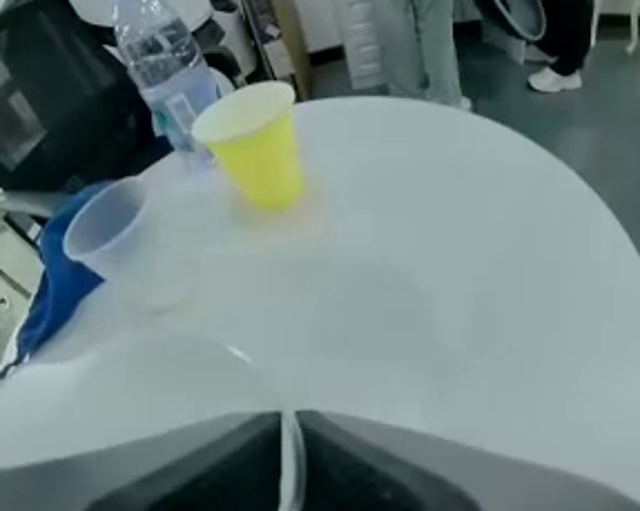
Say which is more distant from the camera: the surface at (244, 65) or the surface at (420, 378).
The surface at (244, 65).
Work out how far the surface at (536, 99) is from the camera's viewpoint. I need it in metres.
1.387 meters.
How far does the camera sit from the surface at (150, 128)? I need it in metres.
0.892 meters.
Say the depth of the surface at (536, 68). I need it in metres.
1.563 meters.
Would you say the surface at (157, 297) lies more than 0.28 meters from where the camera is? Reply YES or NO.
NO.
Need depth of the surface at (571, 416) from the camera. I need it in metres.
0.127 meters.
